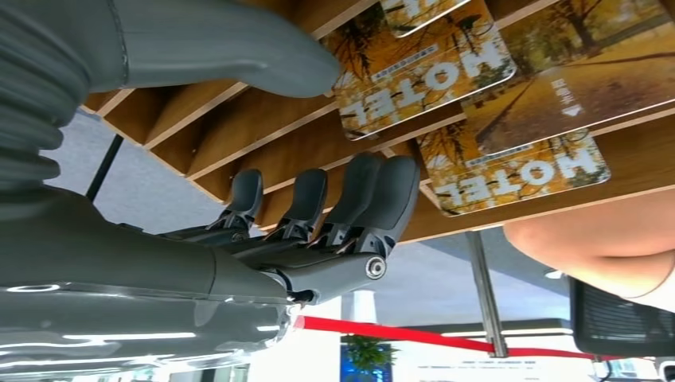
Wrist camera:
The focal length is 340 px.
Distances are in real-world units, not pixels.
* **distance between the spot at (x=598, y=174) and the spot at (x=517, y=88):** 2.3 cm.
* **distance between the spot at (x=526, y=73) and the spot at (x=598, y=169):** 2.3 cm.
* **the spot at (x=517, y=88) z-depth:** 5.9 cm.
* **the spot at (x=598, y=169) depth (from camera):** 6.2 cm.
